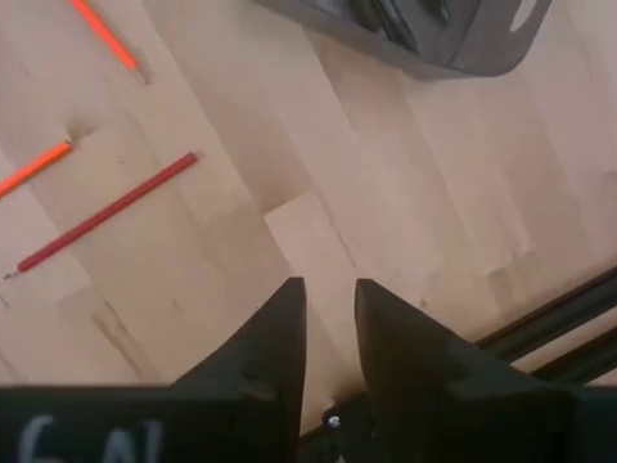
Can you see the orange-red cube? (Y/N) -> N
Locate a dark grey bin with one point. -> (441,31)
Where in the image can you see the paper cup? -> not in the image
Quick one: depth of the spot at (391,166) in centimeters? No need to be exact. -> 33
